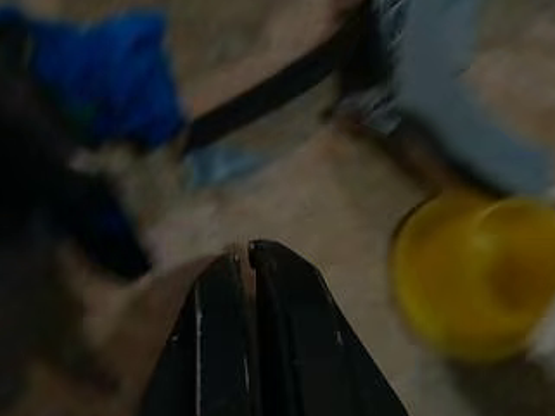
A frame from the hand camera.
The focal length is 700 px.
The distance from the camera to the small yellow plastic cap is 119 millimetres.
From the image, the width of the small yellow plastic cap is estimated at 26 millimetres.
